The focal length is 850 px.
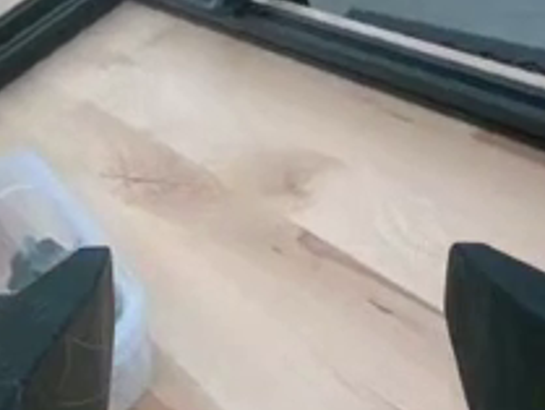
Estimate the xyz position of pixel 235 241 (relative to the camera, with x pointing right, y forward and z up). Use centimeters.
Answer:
(-1.9, 41.7, -1.7)

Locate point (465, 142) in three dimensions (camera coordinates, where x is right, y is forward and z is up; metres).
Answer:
(0.092, 0.414, 0.031)

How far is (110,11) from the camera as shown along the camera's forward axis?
64.4cm

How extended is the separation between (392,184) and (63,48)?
32.5 cm

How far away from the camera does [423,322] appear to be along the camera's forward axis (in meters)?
0.349

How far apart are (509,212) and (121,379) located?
17.8cm

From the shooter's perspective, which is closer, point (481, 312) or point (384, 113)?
point (481, 312)

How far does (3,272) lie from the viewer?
18.10 inches

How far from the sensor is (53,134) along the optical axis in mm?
542

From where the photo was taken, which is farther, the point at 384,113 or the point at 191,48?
the point at 191,48

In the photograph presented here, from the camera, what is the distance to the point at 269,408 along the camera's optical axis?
0.342 m

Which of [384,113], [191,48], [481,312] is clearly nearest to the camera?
[481,312]

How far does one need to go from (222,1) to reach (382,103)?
0.153 meters

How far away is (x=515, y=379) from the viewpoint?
0.296ft

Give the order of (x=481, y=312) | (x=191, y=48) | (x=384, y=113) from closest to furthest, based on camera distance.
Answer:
(x=481, y=312) → (x=384, y=113) → (x=191, y=48)

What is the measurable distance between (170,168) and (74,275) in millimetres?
383

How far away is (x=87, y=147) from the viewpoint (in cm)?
51.9

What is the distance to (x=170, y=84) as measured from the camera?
539mm

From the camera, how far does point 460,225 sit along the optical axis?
0.378 meters

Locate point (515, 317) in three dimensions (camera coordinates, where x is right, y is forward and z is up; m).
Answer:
(0.024, 0.090, -0.011)

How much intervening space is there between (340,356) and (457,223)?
0.081 m
